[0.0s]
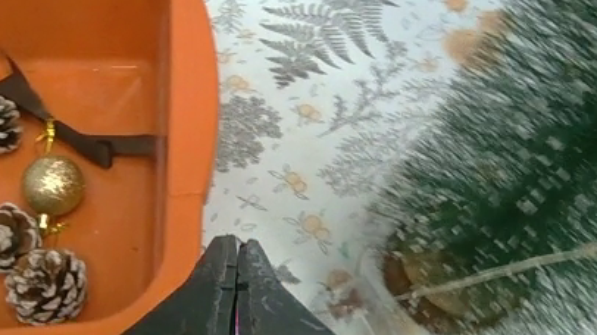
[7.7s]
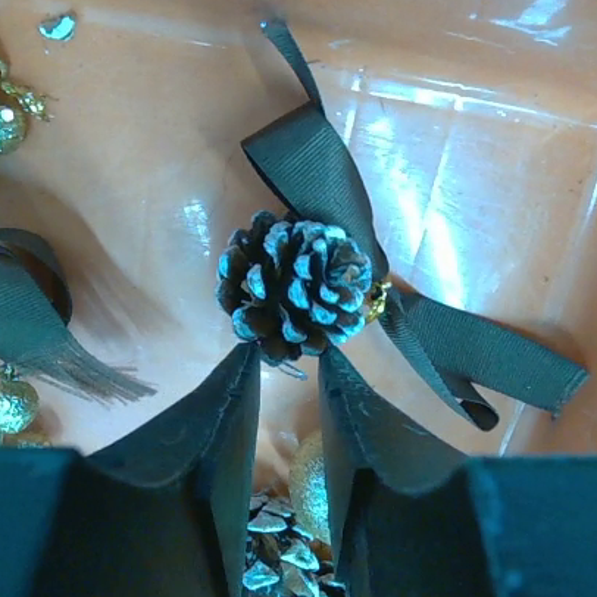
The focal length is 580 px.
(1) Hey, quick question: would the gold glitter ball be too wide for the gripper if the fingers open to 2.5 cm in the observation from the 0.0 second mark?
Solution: Yes
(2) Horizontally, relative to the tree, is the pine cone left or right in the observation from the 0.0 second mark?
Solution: left
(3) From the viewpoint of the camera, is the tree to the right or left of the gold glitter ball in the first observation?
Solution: right
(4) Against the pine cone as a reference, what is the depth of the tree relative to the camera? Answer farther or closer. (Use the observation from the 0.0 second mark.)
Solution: closer
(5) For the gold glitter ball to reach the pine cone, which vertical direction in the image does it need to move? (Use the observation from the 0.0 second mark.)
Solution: down
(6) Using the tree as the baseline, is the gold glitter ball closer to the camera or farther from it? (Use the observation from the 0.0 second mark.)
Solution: farther
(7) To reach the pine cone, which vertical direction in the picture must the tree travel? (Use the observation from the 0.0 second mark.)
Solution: down
